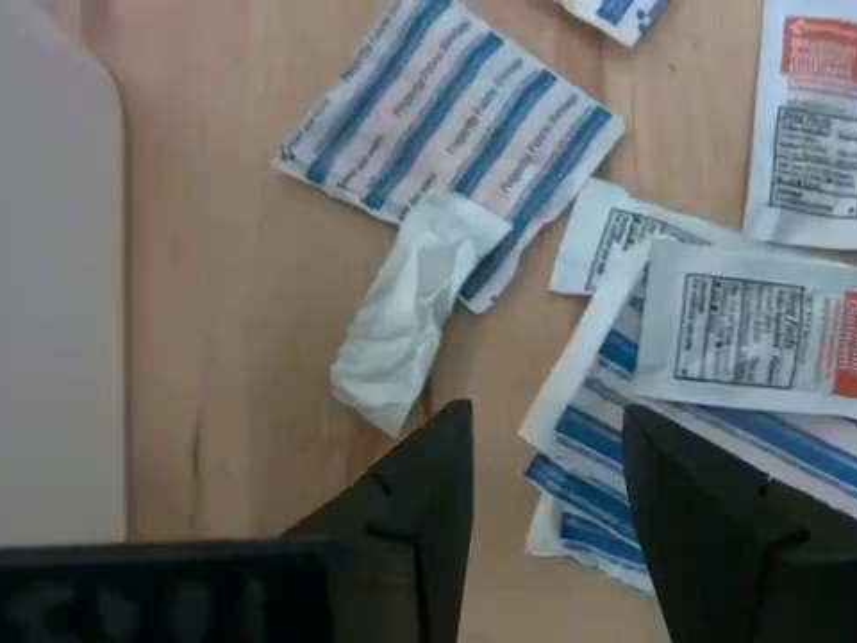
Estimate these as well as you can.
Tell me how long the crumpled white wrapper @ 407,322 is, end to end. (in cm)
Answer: Maybe 5.5 cm.
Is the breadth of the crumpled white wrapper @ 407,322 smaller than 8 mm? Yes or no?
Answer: No.
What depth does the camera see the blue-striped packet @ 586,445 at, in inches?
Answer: Roughly 5.0 in from the viewpoint.
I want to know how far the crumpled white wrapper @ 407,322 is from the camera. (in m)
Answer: It's 0.134 m away.
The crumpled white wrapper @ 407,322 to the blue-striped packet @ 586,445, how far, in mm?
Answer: Around 49 mm, point to point.
